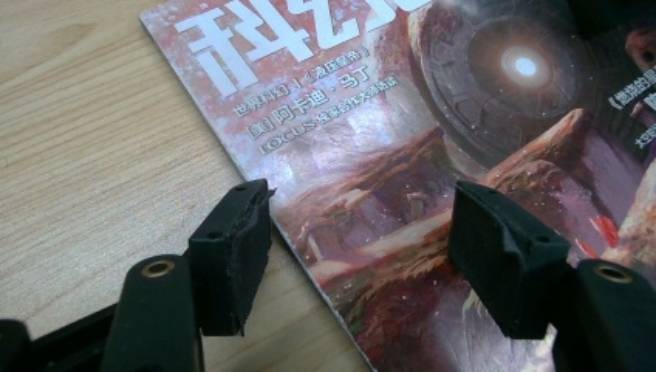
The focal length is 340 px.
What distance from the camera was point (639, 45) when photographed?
140mm

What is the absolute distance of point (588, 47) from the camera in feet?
0.449

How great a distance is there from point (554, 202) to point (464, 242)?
1.57 inches

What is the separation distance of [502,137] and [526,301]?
0.207 feet

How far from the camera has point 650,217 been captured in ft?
0.337

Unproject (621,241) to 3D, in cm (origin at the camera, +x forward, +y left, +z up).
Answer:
(9.9, -8.7, -1.6)

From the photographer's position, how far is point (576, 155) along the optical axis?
0.111m

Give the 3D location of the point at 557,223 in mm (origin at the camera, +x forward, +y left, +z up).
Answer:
(99, -68, -11)

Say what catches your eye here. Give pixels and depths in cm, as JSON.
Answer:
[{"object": "magazine", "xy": [403, 140], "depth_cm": 10.8}]

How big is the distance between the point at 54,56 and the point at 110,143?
0.151 ft

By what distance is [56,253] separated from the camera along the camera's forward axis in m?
0.099

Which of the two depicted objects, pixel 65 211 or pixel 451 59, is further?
pixel 451 59

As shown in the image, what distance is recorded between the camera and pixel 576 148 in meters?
0.112

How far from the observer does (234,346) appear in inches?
3.73

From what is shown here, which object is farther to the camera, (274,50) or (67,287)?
(274,50)

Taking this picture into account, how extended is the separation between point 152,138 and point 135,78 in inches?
1.11

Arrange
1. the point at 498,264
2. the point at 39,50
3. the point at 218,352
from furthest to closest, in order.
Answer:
the point at 39,50, the point at 218,352, the point at 498,264

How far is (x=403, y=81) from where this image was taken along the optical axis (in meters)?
0.124
